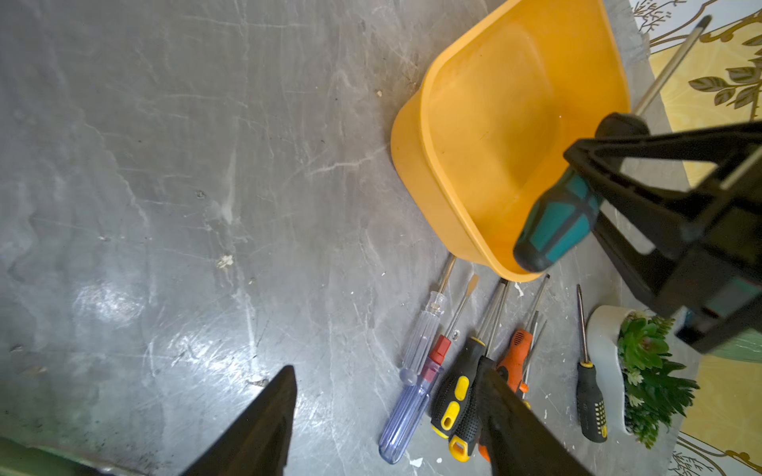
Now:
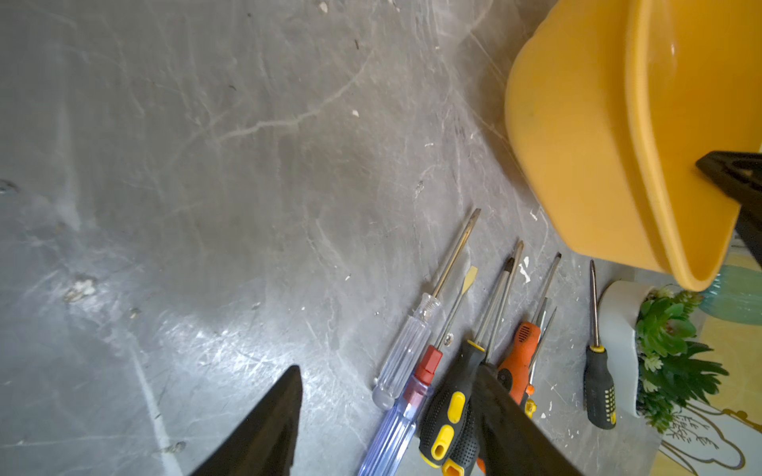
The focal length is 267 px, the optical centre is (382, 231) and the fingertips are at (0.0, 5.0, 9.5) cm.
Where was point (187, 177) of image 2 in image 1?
[292, 195]
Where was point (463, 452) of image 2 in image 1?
[467, 428]
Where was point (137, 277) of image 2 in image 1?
[256, 257]
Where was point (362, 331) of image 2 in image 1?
[391, 316]
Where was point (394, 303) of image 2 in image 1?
[415, 298]
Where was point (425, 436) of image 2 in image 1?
[437, 411]
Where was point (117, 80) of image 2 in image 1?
[263, 136]
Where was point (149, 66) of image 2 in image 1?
[279, 128]
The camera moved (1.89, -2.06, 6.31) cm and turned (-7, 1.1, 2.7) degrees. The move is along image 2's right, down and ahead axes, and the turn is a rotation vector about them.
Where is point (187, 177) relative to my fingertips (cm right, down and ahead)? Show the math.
Same point in image 1: (292, 195)
Lens distortion: small
Corrected for the turn = (292, 195) rotated by (7, -1.1, -2.7) degrees = (282, 165)
Disparity in x = 282 − 187 = 95 px
Pixels from centre = 282 − 382 = -100 px
Depth = (focal length × move right − pixels from centre × move ahead) / disparity = (267 × 1.89 − (-100) × 6.31) / 95 = (504.63 − (-631)) / 95 = 1135.63 / 95 = 12.0 cm
Right of the camera = (x − centre x) × depth / focal length = (187 − 382) × 12.0 / 267 = -8.8 cm
Down from the camera = (y − centre y) × depth / focal length = (177 − 231) × 12.0 / 267 = -2.4 cm
From the fingertips = (right, down, depth) − fingertips = (-8.8, -2.4, 12.0) − (0.0, 5.0, 9.5) = (-8.8, -7.4, 2.5) cm
Between the fingers? no
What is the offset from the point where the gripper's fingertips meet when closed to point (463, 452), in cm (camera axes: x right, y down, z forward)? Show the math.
Same point in image 1: (467, 428)
Lens distortion: small
Corrected for the turn = (467, 428) rotated by (7, -1.1, -2.7) degrees = (463, 377)
Disparity in y = 377 − 452 = -75 px
Pixels from centre = 377 − 231 = 146 px
Depth = (focal length × move down − pixels from centre × move ahead) / disparity = (267 × (-2.06) − 146 × 6.31) / (-75) = (-550.02 − 921.26) / (-75) = -1471.28 / (-75) = 19.6 cm
Right of the camera ≈ 5.9 cm
Down from the camera ≈ 15.2 cm
From the fingertips = (right, down, depth) − fingertips = (5.9, 15.2, 19.6) − (0.0, 5.0, 9.5) = (5.9, 10.2, 10.1) cm
Between the fingers? no
